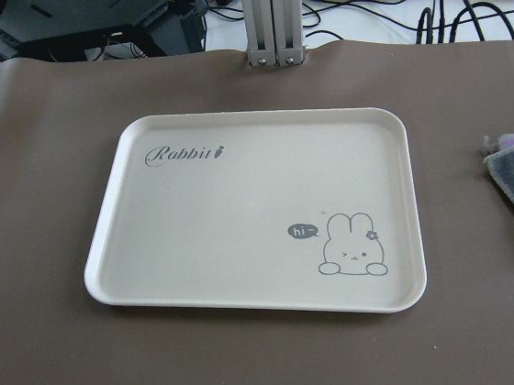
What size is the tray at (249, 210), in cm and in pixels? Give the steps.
Real size ≈ 30.8 cm
Opposite edges: (101, 210), (416, 210)
Size in the image = 416 - 101 = 315 px
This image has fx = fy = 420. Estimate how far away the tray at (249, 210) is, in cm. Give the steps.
Depth = focal length × real size / size in the image = 420 × 30.8 / 315 = 41.1 cm
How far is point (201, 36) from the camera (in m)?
0.648
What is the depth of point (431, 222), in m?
0.393
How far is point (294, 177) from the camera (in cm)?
43.4
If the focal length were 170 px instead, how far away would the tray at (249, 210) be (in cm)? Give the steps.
Depth = focal length × real size / size in the image = 170 × 30.8 / 315 = 16.6 cm
